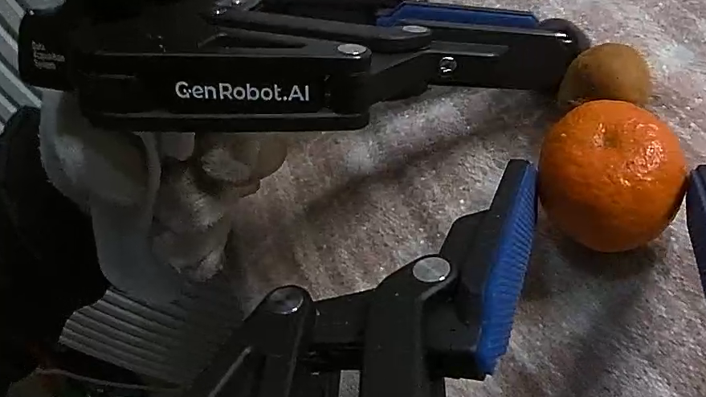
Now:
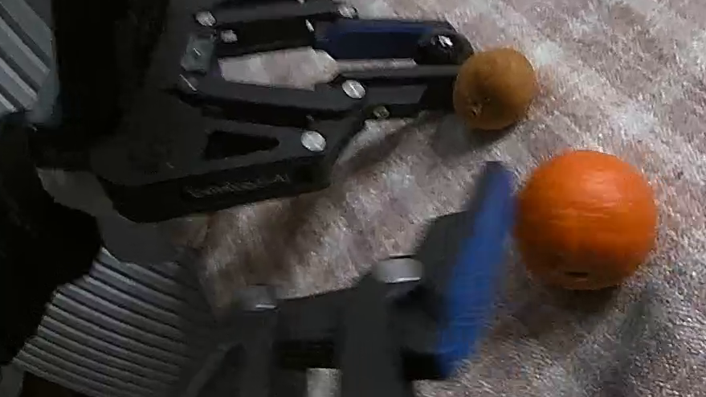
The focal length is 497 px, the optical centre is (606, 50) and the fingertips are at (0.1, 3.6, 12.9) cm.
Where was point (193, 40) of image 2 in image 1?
out of view
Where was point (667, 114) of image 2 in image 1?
out of view
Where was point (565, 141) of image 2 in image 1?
[704, 157]
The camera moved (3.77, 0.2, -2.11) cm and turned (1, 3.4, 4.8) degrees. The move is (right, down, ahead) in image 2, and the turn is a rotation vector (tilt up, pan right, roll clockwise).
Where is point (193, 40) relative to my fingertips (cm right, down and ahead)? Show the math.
Match in image 1: out of view, so can't triangulate
Depth by eye ~ 13.6 cm
Right of the camera ~ -15.3 cm
Down from the camera ~ -0.4 cm
Offset = (right, down, depth) - fingertips = (-15.3, -0.4, 13.6) - (0.1, 3.6, 12.9) = (-15.4, -4.0, 0.7) cm
Would closing now pinch that exact spot? no
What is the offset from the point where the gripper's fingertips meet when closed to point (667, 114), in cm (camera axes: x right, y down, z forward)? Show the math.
Match in image 1: out of view, so can't triangulate
Depth by eye ~ 16.8 cm
Right of the camera = (x - centre x) * depth / focal length = (667 - 606) * 16.8 / 497 = 2.1 cm
Down from the camera = (y - centre y) * depth / focal length = (114 - 50) * 16.8 / 497 = 2.2 cm
Offset = (right, down, depth) - fingertips = (2.1, 2.2, 16.8) - (0.1, 3.6, 12.9) = (2.0, -1.4, 3.9) cm
Would closing now pinch that exact spot? no
